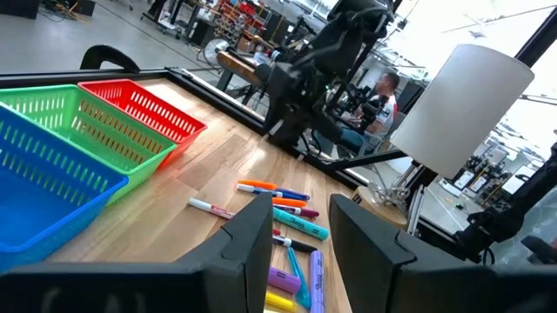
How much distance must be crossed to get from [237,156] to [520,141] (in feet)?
15.514

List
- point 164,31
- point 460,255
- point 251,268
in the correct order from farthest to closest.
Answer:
point 164,31
point 460,255
point 251,268

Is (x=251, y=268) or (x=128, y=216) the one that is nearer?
(x=251, y=268)

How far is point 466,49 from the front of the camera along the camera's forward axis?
1.798 ft

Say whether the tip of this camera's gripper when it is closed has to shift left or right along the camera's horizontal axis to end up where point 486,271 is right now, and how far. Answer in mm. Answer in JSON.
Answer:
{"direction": "right", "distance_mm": 18}

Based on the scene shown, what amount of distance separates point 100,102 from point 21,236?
0.621ft

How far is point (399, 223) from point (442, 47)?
442.8 cm

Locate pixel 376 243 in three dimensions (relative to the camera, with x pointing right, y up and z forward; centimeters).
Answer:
(2.4, -2.1, 6.9)

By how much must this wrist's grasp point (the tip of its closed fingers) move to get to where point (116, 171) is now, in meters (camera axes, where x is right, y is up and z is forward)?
(-0.162, 0.007, 0.150)

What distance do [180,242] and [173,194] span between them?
0.083 metres

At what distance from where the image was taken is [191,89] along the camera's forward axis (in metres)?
0.761

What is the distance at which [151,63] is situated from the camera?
11.081 feet

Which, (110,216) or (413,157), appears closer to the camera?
(110,216)

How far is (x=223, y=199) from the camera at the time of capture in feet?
1.383

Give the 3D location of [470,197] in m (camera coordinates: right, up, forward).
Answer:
(2.817, -0.579, 4.139)

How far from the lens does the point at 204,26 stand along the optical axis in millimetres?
4557

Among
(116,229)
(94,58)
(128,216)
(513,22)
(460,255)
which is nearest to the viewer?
(116,229)

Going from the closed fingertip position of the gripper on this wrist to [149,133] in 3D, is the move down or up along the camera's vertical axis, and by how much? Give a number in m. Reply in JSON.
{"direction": "up", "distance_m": 0.052}

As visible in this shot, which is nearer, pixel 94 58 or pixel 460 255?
pixel 94 58

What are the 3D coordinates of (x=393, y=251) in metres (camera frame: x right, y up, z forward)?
(0.026, -0.021, 0.064)

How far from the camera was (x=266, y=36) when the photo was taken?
4.219 metres

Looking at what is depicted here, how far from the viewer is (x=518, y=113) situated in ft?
12.484

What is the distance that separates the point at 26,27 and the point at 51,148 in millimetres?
3426

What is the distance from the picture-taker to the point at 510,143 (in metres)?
3.896

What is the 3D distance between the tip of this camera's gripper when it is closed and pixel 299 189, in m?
0.494

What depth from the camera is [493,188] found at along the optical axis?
13.107 ft

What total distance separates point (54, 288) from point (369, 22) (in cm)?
48.8
